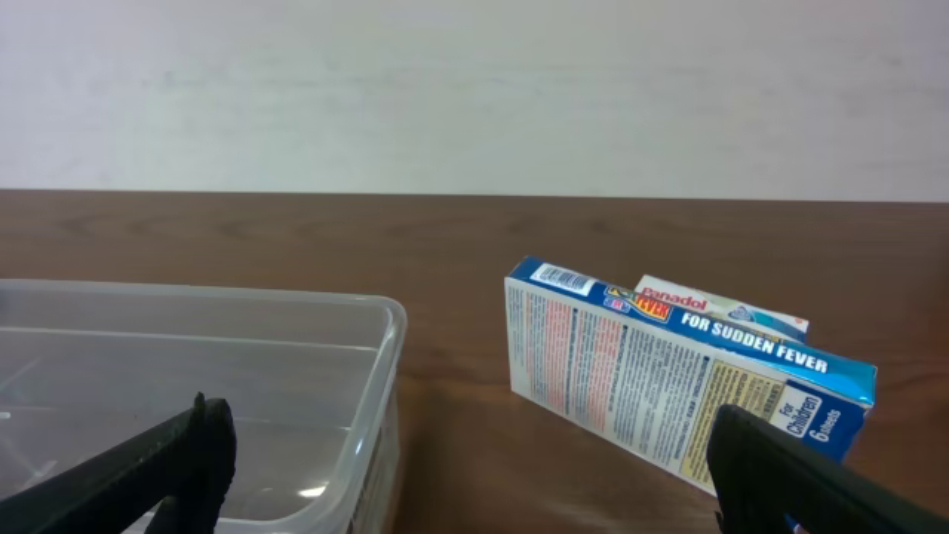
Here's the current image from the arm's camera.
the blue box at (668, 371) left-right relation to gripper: Right
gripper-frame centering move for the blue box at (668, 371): 0.10 metres right, 0.07 metres down
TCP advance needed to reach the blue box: 0.12 metres
